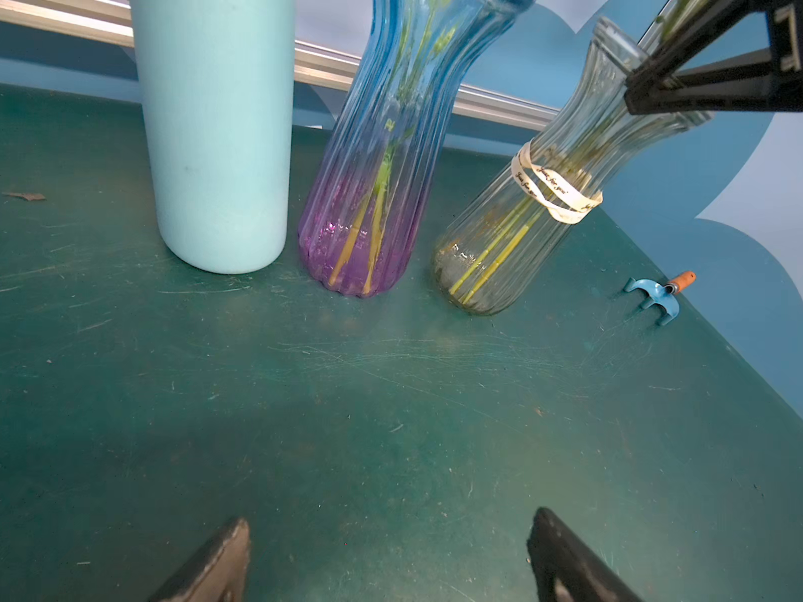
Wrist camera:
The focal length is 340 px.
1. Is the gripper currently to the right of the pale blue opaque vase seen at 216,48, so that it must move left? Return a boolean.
true
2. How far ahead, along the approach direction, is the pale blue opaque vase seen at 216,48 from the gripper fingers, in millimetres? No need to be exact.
around 137 mm
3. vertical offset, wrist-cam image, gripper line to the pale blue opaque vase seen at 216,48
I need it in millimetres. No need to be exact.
up 124 mm
